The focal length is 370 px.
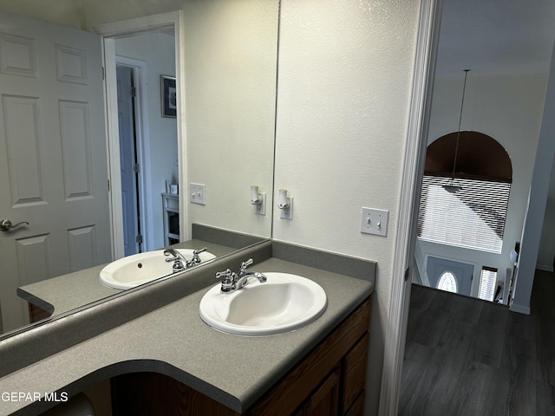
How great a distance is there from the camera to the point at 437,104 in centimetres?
597

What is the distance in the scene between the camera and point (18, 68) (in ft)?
3.10

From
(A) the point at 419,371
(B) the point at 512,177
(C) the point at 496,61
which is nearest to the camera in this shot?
(A) the point at 419,371

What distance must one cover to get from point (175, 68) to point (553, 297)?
452 cm

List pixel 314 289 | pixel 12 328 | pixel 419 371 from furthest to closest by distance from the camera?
pixel 419 371
pixel 314 289
pixel 12 328

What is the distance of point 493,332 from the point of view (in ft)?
10.2

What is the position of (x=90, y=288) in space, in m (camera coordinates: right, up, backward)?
(-0.59, -0.25, -1.18)

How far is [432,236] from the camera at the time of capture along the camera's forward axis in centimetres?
650

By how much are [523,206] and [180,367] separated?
6133 millimetres

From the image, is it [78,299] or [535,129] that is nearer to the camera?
[78,299]

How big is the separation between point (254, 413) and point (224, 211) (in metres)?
1.05

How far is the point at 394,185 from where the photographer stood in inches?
62.6

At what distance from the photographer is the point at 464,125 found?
582cm

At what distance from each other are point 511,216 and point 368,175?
17.2ft

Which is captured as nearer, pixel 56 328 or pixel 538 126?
pixel 56 328

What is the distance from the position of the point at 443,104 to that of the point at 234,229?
5.23 meters

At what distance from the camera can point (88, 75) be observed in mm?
1124

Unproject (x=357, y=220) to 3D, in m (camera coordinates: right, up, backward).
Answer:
(0.37, -0.06, -1.70)

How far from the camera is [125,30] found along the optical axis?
4.06ft

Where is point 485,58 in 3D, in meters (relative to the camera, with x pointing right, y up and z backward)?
(2.49, 1.79, -4.48)

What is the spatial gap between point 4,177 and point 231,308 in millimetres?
848

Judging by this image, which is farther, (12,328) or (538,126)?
(538,126)

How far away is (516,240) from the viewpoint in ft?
19.0
